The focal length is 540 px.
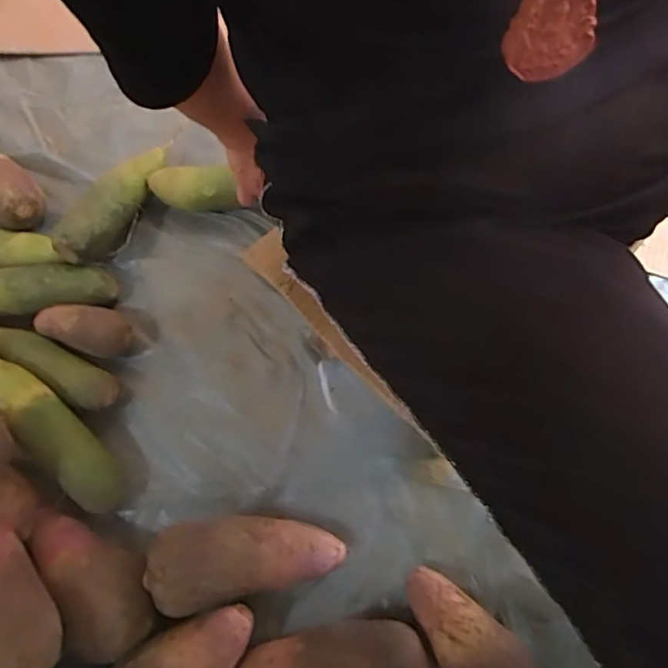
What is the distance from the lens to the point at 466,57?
21.4 centimetres

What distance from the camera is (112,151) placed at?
0.748 metres

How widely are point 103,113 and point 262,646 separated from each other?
70.9 centimetres

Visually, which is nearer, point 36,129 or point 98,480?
point 98,480

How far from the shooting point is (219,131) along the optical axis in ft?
1.669

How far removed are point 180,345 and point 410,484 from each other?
1.009 feet

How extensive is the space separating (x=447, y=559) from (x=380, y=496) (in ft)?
0.281

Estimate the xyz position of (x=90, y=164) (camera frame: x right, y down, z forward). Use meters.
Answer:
(-0.334, -0.235, 0.739)

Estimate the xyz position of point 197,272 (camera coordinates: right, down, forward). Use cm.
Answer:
(-17.3, -8.2, 69.2)

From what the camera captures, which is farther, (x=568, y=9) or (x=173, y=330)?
(x=173, y=330)

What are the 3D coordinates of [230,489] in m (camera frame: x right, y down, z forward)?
(-0.105, 0.157, 0.587)

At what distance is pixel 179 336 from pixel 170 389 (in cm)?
6.4

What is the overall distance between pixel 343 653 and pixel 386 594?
0.253 ft

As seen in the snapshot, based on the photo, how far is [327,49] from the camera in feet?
0.780

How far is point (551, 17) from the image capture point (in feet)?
0.601

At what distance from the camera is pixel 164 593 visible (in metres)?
0.498

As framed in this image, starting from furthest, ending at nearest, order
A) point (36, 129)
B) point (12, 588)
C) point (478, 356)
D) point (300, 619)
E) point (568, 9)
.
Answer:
point (36, 129) > point (300, 619) > point (12, 588) > point (478, 356) > point (568, 9)

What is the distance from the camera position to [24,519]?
58.5 cm

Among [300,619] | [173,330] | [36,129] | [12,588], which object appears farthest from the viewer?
[36,129]

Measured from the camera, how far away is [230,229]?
706 millimetres

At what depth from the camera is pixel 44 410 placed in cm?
57.9

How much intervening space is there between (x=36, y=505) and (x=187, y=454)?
148 millimetres

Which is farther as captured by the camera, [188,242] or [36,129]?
[36,129]
